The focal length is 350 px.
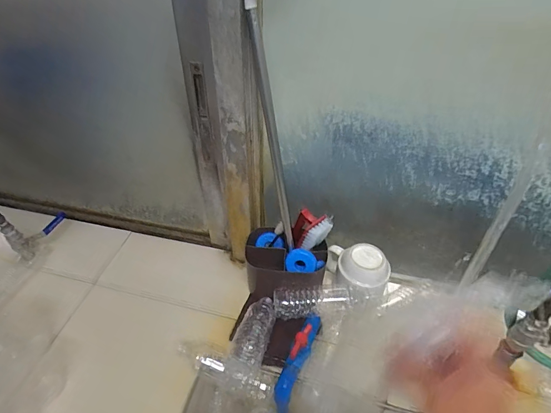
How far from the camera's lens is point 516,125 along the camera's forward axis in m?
0.511

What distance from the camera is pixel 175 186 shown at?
73.5 cm

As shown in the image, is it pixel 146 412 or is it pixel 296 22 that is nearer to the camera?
pixel 296 22

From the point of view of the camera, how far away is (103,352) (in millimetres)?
636

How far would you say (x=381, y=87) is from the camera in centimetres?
51.8

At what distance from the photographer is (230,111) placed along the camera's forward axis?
21.06 inches

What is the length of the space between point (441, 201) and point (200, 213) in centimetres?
47.3

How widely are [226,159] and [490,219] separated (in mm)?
453

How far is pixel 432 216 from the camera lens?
2.067 feet

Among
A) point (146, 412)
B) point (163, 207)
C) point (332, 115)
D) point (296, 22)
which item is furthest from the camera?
point (163, 207)

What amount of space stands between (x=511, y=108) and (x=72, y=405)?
0.818 metres

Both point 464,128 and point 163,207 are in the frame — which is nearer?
point 464,128

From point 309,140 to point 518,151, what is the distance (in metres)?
0.297

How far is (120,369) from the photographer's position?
2.045 ft

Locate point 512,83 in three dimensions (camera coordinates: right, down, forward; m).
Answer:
(0.310, -0.162, 0.485)

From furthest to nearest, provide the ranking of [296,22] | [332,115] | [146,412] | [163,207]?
[163,207] → [146,412] → [332,115] → [296,22]

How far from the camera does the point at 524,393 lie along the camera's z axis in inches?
23.59

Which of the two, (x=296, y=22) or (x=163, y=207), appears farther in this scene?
(x=163, y=207)

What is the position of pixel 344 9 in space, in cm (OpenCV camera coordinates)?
(9.6, -28.0, 50.3)

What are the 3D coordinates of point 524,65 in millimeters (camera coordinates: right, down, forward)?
(316, -181, 472)

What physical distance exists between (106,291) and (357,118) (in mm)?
610

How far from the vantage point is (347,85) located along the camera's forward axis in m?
0.522

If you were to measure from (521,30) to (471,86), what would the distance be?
7.7 centimetres
